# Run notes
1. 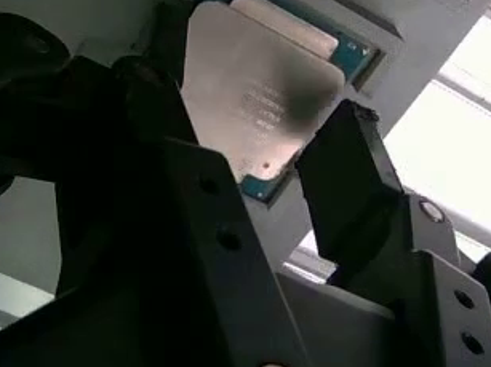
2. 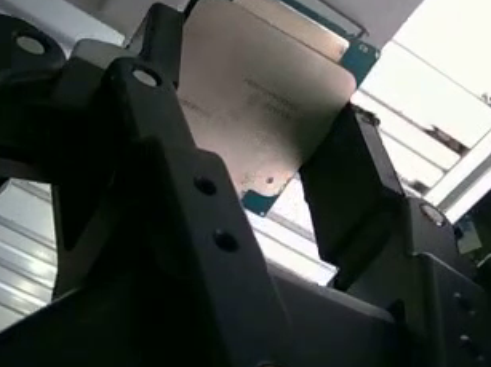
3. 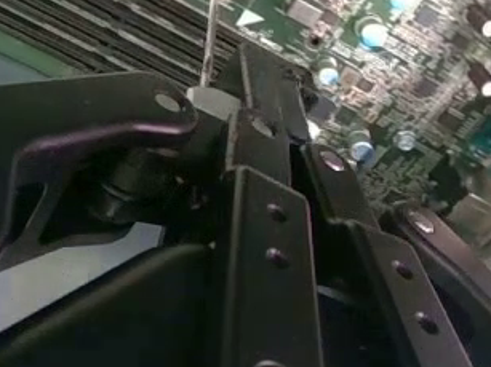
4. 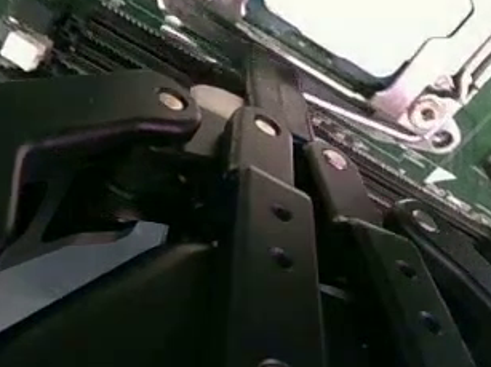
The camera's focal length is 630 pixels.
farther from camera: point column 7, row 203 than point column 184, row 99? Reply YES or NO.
NO
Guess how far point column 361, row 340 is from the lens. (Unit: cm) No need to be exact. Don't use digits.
Nine centimetres
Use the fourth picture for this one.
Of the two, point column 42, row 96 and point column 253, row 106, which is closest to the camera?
Point column 42, row 96
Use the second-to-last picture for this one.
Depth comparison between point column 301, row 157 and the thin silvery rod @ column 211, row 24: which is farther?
The thin silvery rod @ column 211, row 24
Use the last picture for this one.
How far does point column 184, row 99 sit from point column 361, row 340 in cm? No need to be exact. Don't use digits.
Five centimetres
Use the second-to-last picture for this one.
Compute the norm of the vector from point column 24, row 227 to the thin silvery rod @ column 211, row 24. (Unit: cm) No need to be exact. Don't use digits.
Thirteen centimetres
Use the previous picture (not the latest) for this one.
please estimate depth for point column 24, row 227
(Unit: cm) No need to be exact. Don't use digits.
Nine centimetres
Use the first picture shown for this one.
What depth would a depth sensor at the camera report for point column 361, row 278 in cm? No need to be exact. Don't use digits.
Twelve centimetres
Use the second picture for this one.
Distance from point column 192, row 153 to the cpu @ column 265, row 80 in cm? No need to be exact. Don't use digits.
Six centimetres
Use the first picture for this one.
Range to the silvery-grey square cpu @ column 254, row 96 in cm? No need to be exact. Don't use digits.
Sixteen centimetres
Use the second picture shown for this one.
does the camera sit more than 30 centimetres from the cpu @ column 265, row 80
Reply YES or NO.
NO
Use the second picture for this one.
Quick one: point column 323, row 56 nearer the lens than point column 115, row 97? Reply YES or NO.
NO
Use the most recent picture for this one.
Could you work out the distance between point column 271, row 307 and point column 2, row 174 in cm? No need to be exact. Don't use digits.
Four centimetres
